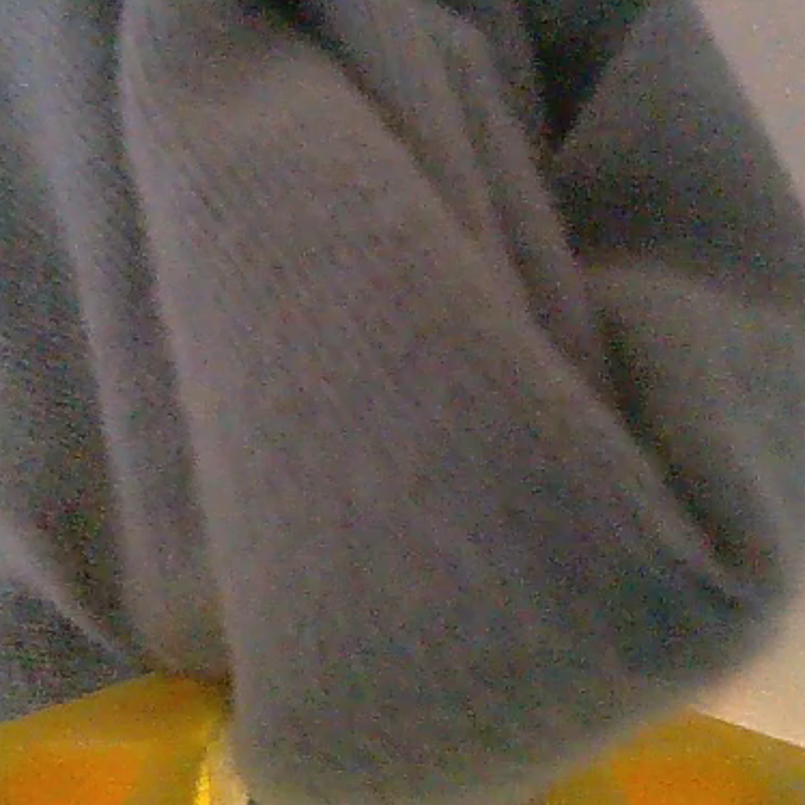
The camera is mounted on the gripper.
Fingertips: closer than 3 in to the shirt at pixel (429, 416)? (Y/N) Y
